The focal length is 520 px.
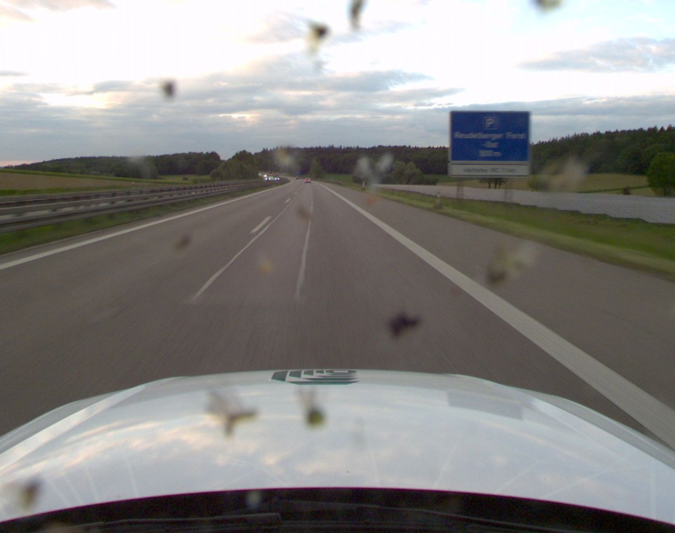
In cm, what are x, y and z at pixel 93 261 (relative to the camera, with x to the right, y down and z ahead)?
(-462, -11, 963)

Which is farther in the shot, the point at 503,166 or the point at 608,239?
the point at 503,166

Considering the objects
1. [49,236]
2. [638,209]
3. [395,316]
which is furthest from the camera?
[638,209]

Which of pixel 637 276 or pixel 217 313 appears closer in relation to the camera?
pixel 217 313

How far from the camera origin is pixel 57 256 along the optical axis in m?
10.3

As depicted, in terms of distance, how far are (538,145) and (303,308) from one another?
2255 centimetres

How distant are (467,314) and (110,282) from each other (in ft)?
16.8

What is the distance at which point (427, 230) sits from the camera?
14.5 metres

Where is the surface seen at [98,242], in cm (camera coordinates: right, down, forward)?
(-585, -58, 1243)

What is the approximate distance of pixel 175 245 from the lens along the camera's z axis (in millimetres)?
11668

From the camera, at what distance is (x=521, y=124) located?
82.8 ft

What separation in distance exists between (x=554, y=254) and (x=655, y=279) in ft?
8.09

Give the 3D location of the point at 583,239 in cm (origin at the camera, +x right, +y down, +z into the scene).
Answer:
(543, -66, 1192)

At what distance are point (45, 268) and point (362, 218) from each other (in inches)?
459

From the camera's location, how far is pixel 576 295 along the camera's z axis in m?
6.78

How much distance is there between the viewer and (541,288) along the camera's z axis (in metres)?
7.14

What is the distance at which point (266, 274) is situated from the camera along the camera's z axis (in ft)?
26.9

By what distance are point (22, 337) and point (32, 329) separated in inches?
10.0

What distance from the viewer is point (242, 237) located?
13145 millimetres

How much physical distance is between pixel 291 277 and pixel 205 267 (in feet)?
5.88

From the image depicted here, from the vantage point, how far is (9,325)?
541 centimetres

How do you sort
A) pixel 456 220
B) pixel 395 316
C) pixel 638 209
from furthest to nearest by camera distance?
pixel 638 209
pixel 456 220
pixel 395 316

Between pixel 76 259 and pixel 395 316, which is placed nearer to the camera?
pixel 395 316
